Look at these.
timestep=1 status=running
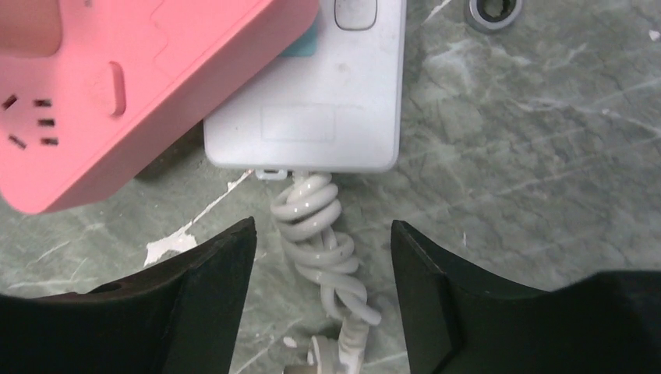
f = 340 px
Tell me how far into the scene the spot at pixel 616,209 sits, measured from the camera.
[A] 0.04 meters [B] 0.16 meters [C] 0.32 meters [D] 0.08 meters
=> [B] 0.16 meters
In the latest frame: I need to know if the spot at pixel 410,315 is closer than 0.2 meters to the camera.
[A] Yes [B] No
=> [A] Yes
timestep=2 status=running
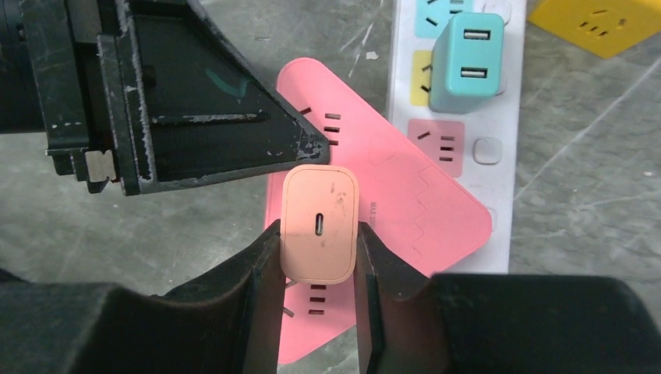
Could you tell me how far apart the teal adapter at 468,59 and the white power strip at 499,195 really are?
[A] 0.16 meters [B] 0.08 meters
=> [B] 0.08 meters
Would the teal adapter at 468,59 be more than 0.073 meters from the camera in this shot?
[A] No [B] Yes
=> [B] Yes
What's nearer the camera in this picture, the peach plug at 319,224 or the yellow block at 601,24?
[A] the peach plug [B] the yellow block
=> [A] the peach plug
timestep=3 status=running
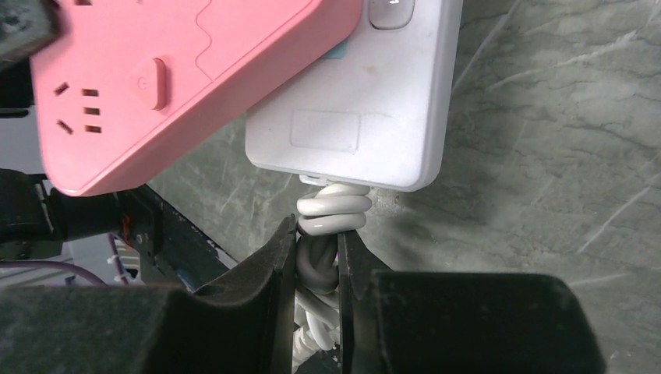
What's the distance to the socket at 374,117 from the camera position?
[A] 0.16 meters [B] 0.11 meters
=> [B] 0.11 meters
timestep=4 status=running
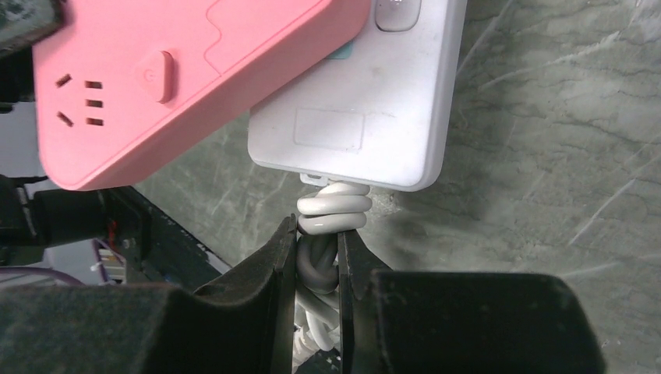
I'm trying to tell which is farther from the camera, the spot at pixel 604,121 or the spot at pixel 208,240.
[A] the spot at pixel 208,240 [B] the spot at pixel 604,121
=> [A] the spot at pixel 208,240
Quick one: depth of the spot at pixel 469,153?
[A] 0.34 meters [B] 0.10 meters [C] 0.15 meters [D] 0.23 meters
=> [C] 0.15 meters
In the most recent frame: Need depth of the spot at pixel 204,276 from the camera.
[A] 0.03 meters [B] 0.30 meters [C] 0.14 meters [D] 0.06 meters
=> [B] 0.30 meters
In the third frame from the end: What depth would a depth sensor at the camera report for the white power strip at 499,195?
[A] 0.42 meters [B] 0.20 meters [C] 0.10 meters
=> [B] 0.20 meters
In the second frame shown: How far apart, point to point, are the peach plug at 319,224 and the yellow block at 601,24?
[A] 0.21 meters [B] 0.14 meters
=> [A] 0.21 meters
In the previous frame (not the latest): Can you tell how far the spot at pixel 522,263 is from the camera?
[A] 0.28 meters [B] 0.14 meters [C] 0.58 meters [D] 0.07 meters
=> [B] 0.14 meters
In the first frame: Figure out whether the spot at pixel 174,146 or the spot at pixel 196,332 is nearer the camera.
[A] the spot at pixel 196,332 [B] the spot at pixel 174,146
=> [A] the spot at pixel 196,332
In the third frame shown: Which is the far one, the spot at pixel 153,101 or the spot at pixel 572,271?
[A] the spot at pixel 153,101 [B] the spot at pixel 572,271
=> [B] the spot at pixel 572,271
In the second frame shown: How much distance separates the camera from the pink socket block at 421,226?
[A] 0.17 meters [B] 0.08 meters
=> [A] 0.17 meters
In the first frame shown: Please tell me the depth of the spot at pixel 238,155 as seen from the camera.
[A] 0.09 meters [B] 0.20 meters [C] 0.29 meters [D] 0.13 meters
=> [D] 0.13 meters
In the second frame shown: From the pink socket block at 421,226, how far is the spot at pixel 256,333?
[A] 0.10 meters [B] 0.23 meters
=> [A] 0.10 meters
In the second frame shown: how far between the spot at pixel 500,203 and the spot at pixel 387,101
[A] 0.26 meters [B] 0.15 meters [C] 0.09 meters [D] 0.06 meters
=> [C] 0.09 meters
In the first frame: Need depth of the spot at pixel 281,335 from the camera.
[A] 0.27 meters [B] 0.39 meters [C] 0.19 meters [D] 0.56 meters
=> [C] 0.19 meters
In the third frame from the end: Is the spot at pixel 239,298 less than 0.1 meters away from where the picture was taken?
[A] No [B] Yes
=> [B] Yes
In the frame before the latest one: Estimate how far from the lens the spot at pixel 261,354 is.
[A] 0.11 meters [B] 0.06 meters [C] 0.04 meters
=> [B] 0.06 meters
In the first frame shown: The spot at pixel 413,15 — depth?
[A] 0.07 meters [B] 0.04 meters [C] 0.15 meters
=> [C] 0.15 meters
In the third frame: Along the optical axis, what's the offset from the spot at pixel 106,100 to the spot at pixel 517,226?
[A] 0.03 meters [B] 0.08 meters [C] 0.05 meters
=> [A] 0.03 meters
